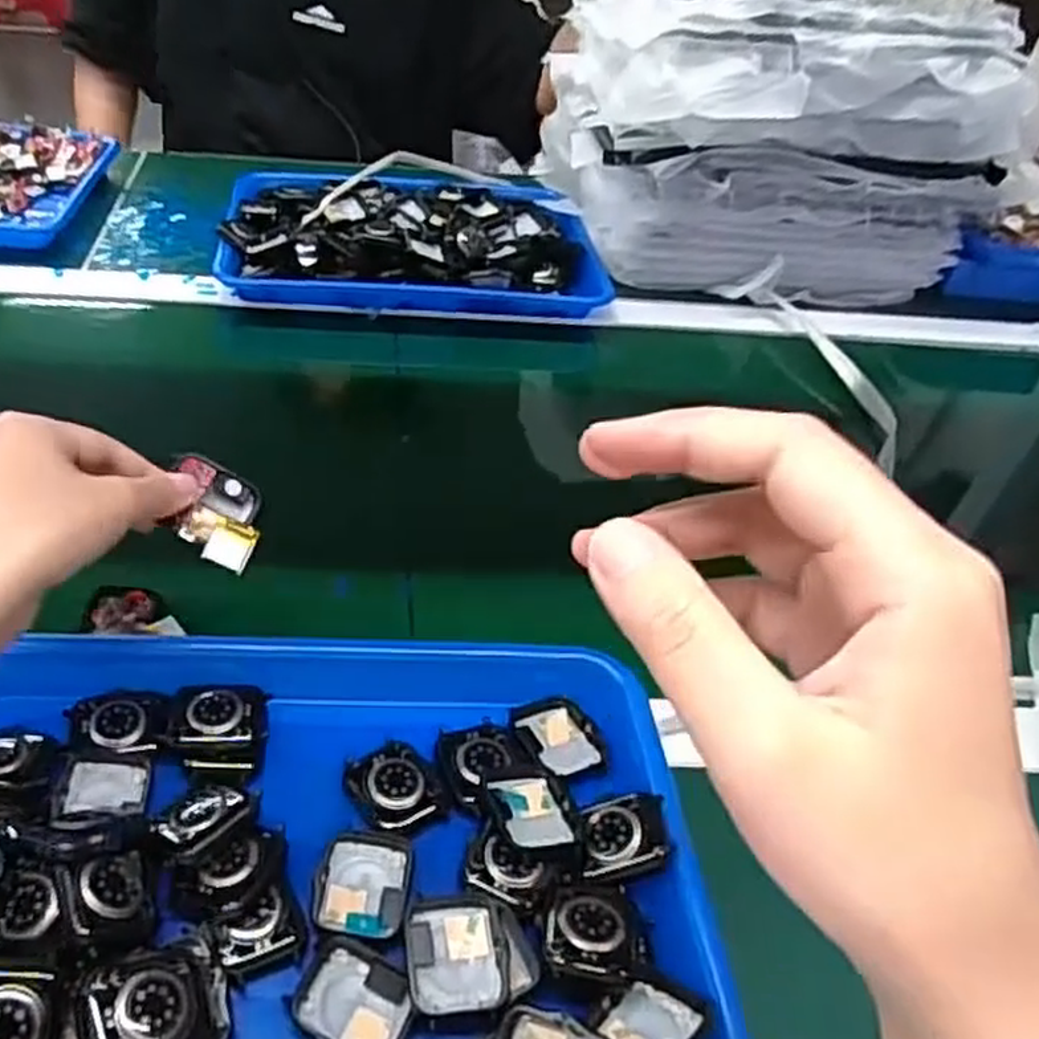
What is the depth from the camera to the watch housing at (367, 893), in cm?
36.8
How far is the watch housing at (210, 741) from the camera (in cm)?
40.7
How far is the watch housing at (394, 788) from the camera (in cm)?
39.9
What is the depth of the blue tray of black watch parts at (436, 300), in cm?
82.5
